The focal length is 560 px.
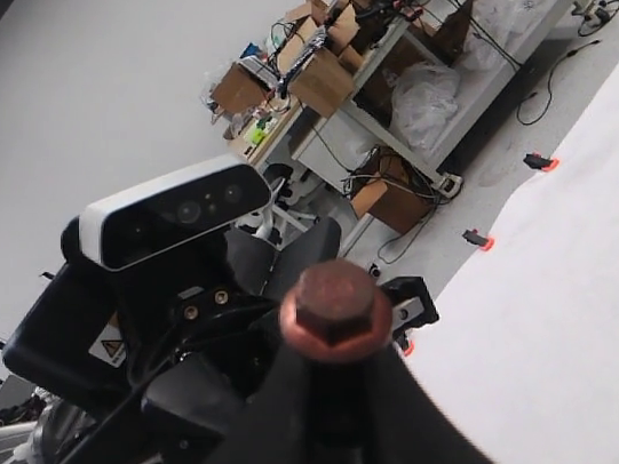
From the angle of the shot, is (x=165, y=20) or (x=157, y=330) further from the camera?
(x=165, y=20)

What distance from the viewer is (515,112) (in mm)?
2358

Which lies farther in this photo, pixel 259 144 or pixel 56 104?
pixel 56 104

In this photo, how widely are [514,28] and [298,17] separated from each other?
1.026 m

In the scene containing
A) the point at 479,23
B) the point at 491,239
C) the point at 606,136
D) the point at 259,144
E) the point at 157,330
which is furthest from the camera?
the point at 259,144

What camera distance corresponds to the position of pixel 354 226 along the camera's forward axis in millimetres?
3043

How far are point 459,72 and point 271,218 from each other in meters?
1.177

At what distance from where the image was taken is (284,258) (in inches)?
96.92

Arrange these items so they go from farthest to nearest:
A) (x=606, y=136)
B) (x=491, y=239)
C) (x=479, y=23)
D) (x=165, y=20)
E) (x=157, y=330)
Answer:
(x=165, y=20) > (x=479, y=23) > (x=491, y=239) > (x=606, y=136) > (x=157, y=330)

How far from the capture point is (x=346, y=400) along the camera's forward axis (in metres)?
0.108

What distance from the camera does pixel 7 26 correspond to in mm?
3374

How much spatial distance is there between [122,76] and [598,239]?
3408 mm

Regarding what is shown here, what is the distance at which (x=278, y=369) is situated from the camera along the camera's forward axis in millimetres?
102

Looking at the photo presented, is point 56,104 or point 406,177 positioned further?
point 56,104

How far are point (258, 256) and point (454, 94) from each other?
3.760 feet

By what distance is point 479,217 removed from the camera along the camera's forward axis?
212.3 centimetres

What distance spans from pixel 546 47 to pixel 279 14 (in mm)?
1719

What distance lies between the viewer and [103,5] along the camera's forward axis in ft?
11.115

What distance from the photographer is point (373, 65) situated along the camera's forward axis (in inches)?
84.87

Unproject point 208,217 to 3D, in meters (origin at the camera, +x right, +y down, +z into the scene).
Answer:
(-0.035, -0.005, 0.196)

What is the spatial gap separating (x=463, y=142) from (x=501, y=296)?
82.43 inches

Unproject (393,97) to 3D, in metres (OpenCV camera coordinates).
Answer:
(0.412, -0.662, 2.710)

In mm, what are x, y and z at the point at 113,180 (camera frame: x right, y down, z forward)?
(-1248, -335, 3607)
